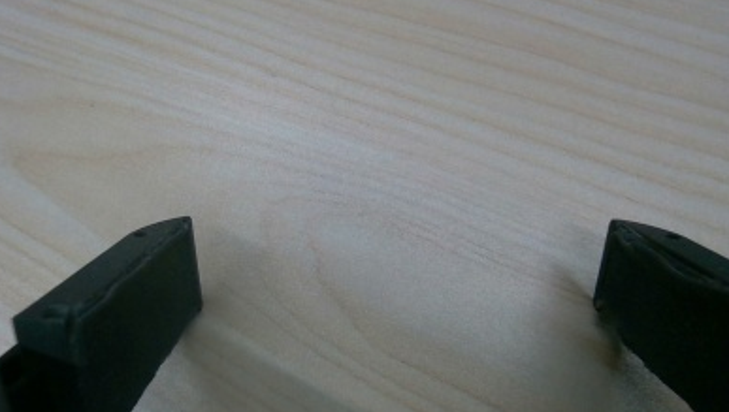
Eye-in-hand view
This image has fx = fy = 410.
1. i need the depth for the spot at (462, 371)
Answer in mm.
90 millimeters
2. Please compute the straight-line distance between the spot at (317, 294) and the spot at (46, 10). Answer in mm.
142 millimeters
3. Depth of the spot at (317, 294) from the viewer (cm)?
9.8 centimeters
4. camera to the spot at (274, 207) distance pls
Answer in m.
0.108 meters
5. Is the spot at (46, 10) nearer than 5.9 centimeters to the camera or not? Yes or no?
no
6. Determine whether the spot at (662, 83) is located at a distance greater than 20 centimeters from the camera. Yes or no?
no
